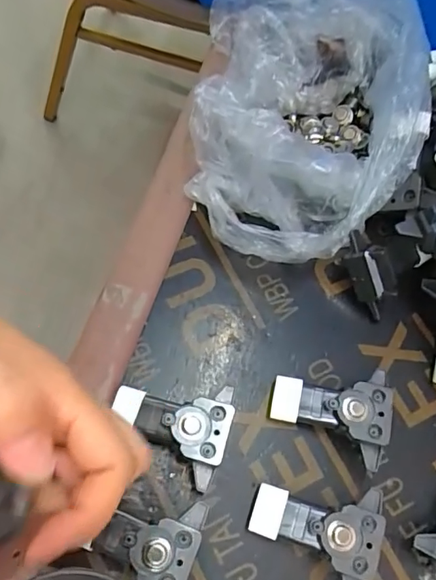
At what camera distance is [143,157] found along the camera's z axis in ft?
4.367

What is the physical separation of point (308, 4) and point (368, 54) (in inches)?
2.20

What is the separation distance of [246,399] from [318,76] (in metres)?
0.252

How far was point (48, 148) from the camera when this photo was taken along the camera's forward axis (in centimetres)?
131.5

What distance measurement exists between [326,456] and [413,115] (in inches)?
8.60

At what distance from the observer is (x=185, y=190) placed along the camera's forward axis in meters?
0.322

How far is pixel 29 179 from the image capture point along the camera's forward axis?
4.368ft

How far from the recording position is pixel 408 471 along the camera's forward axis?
11.22 inches

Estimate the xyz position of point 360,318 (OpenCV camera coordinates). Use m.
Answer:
(0.093, 0.019, 0.323)

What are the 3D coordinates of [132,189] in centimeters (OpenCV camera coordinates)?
(-23.3, -27.1, 135.9)

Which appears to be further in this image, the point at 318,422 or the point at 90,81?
the point at 90,81

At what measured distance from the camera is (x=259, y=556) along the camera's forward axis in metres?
0.256

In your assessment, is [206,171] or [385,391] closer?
[385,391]

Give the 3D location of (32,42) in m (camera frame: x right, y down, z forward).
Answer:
(-0.459, -0.608, 1.253)

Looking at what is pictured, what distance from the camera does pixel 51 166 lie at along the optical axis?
4.367ft

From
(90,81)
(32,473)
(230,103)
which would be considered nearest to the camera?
(32,473)

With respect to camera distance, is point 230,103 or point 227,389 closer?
point 227,389

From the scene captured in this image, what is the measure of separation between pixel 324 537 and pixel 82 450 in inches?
5.60

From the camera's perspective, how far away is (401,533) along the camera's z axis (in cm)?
27.0

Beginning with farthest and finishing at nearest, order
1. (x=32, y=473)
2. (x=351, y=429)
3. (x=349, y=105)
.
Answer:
(x=349, y=105) > (x=351, y=429) > (x=32, y=473)

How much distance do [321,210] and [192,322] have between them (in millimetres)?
109

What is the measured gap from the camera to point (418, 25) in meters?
0.332

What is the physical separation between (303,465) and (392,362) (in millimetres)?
89
